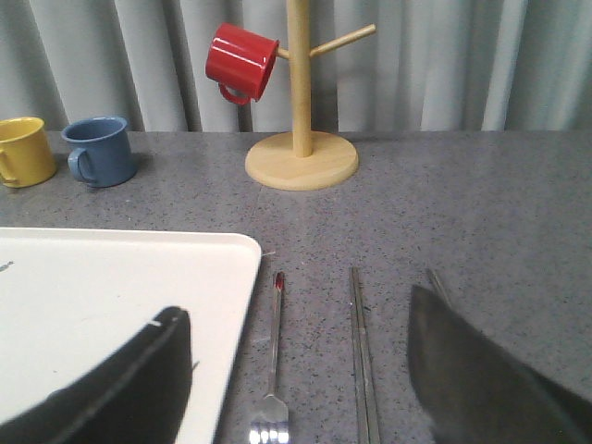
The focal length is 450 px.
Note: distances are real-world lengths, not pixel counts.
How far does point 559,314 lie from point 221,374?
0.269m

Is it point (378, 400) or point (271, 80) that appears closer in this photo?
point (378, 400)

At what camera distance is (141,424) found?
0.276 feet

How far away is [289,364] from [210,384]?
0.059 metres

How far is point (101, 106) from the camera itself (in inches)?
27.79

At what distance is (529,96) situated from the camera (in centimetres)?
65.2

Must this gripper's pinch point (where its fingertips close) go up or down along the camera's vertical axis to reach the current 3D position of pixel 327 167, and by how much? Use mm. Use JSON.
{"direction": "up", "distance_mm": 85}

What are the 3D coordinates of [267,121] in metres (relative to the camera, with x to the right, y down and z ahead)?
(-0.039, -0.136, 0.692)

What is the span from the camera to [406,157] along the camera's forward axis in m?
0.595

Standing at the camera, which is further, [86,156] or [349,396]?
[86,156]

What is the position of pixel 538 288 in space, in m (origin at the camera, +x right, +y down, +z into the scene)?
(0.209, 0.065, 0.390)

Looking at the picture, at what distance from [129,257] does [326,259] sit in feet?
0.628

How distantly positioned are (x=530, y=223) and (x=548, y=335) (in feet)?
0.490

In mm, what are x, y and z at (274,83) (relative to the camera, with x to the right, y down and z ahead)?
(-27, -183, 654)

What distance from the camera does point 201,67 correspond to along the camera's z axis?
2.122 feet

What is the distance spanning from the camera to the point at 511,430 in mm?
68

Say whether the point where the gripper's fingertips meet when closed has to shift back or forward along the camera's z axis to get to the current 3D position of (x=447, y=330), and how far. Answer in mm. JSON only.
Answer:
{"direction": "back", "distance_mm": 22}

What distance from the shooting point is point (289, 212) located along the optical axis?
0.504 metres

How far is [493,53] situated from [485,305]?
1.300ft

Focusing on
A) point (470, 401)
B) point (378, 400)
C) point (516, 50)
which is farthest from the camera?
point (516, 50)

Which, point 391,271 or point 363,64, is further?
point 363,64

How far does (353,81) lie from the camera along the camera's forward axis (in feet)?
2.112

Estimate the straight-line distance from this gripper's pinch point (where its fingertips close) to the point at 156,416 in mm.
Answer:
40

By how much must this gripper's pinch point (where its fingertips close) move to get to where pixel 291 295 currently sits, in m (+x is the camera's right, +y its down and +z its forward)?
(-0.004, 0.042, 0.281)

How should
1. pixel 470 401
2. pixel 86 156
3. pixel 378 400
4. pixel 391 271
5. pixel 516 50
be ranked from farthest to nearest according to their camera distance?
1. pixel 516 50
2. pixel 86 156
3. pixel 391 271
4. pixel 378 400
5. pixel 470 401

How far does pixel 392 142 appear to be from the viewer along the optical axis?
2.074 ft

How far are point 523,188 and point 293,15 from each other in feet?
1.049
